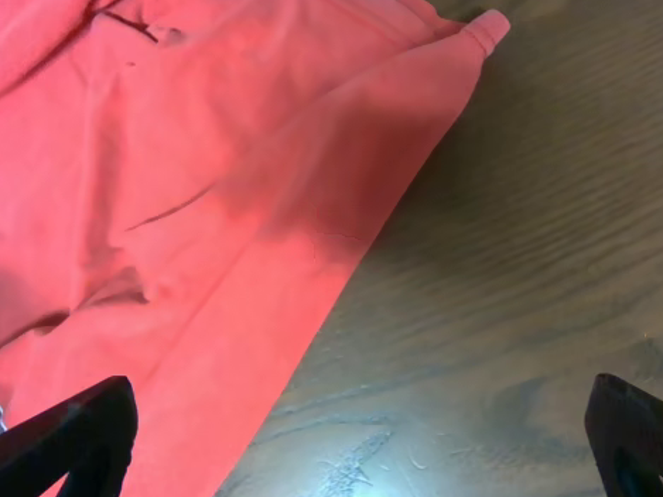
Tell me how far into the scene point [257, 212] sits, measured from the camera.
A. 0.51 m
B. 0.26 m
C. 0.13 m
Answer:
B.
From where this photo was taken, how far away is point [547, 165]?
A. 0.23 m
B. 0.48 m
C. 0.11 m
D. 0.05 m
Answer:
A.
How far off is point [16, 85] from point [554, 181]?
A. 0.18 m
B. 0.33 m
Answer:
B.
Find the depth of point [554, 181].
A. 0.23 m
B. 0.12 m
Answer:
A.
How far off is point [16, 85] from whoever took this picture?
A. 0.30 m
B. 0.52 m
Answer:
A.
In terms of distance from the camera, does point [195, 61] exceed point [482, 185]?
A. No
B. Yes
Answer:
B.
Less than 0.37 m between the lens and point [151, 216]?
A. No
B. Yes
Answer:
B.
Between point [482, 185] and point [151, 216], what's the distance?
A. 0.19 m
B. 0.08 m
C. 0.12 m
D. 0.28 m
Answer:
A.
